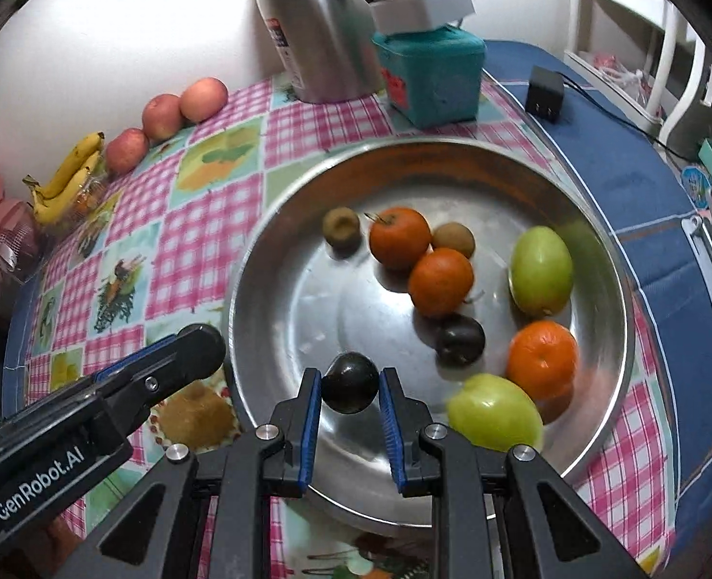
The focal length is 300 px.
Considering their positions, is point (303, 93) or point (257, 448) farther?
point (303, 93)

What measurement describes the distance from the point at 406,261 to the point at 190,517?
0.484ft

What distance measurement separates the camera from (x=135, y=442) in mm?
162

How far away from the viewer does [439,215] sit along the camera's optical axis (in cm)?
18.7

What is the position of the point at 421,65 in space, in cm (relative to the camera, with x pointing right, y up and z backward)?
(5.0, 16.6, -16.8)

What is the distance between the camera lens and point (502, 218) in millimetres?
174

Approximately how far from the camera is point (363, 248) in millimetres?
188

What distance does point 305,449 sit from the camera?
72mm

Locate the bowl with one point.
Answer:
(608, 278)

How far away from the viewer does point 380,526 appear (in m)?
0.09

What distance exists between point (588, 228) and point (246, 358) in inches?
8.27

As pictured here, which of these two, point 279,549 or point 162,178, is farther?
point 162,178

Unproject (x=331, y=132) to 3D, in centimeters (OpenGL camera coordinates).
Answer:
(-2.2, 14.6, -24.6)

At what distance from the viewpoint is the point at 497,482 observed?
63 millimetres

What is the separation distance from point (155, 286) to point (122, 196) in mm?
218

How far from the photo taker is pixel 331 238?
0.18 m

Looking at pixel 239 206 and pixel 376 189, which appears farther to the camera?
pixel 239 206

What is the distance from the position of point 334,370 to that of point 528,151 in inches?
9.10
